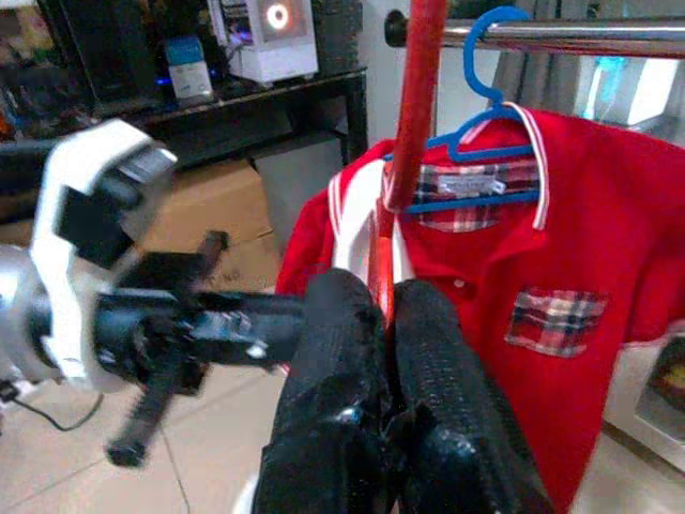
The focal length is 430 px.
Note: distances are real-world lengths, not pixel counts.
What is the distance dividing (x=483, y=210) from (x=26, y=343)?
339mm

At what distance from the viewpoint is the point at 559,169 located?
0.353 m

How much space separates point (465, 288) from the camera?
41.5 centimetres

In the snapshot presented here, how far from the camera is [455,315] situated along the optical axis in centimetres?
8.0

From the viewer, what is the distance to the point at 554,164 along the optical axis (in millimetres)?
349

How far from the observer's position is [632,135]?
14.22 inches

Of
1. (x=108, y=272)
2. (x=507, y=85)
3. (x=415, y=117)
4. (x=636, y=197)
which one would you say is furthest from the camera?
(x=507, y=85)

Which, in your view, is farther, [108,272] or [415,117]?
[108,272]

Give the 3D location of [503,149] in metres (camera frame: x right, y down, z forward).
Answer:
(0.136, -0.085, 0.364)

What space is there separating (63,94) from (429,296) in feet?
4.556

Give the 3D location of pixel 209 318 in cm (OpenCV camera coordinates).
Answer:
(-5.5, 2.9, 18.0)

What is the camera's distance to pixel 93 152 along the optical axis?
144 mm

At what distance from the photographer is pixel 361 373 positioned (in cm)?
6.2

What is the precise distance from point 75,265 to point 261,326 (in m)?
0.073

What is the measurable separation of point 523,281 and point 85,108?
3.609 feet

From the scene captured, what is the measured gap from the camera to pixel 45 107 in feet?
3.811

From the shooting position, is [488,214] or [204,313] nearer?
[204,313]

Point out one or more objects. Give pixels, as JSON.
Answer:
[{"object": "red hanger", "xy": [413, 108]}, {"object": "rail", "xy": [599, 35]}]
